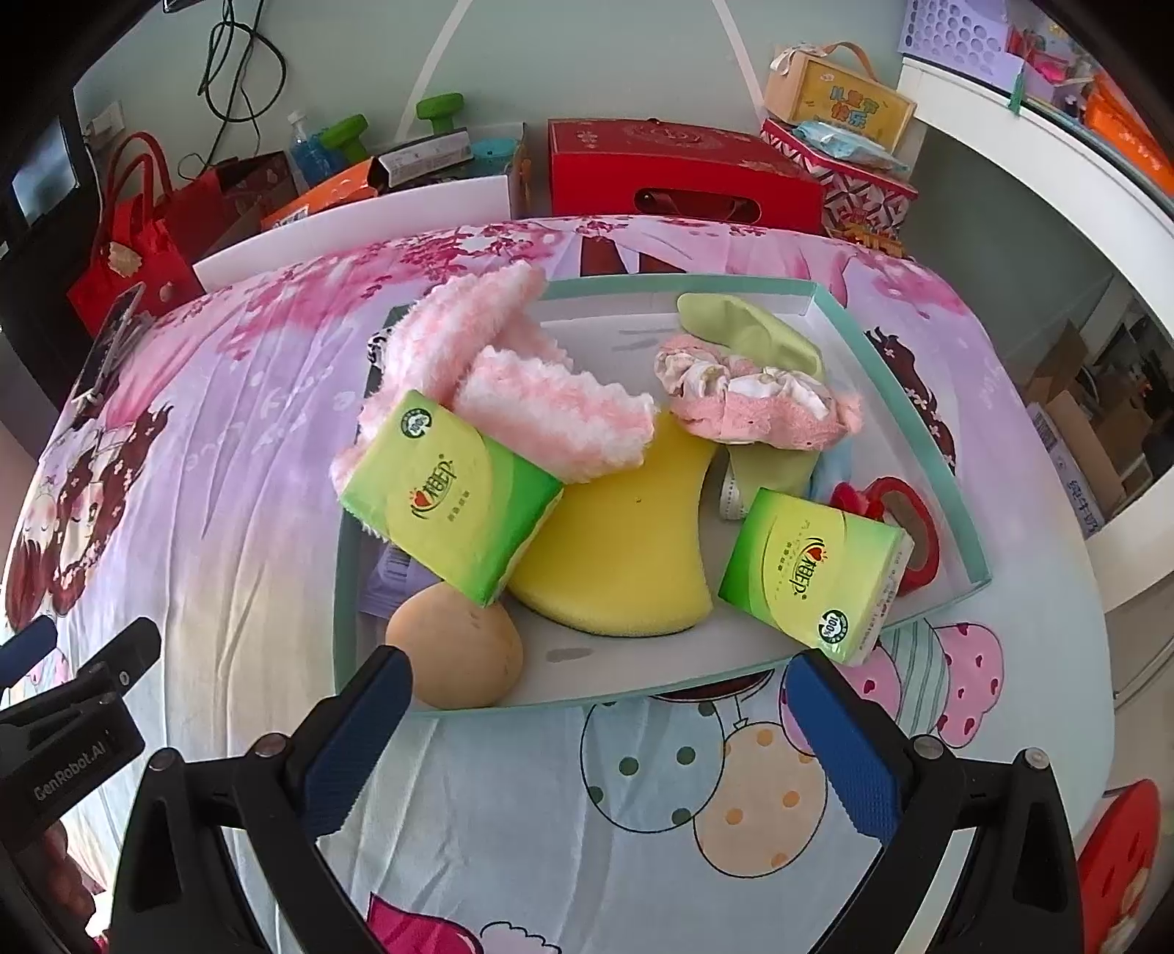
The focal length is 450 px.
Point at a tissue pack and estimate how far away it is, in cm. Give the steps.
Position in the image: (451, 496)
Edges: (412, 556), (487, 437)
Span in the image = √((487 − 412)² + (556 − 437)²) = 141 px
Actual span ≈ 4.5 cm
Depth = focal length × actual span / span in the image = 450 × 4.5 / 141 = 14.4 cm
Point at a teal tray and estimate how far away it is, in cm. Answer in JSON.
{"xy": [353, 558], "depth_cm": 16.9}
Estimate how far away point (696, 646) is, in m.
0.176
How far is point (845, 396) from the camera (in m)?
0.151
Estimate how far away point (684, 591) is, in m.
0.156
